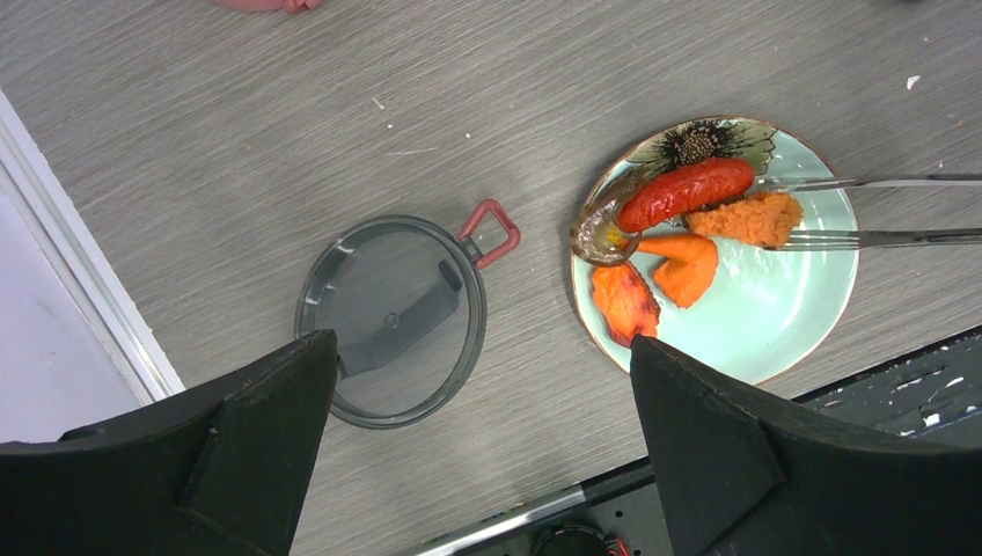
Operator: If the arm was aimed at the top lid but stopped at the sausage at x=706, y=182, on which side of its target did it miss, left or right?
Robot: right
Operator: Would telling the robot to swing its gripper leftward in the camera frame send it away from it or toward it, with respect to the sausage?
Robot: away from it
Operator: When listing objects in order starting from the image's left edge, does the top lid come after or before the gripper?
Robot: before
